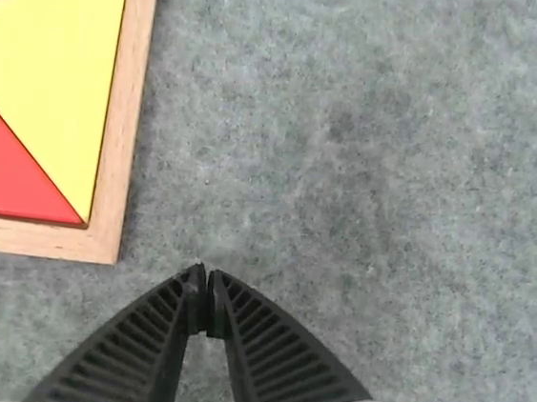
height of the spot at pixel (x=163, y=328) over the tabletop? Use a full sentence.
Relative to the tabletop, the height of the spot at pixel (x=163, y=328) is 0.035 metres.
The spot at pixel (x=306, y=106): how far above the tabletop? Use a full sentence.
The spot at pixel (x=306, y=106) is 0.000 metres above the tabletop.
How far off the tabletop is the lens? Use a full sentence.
The camera is 0.144 metres above the tabletop.
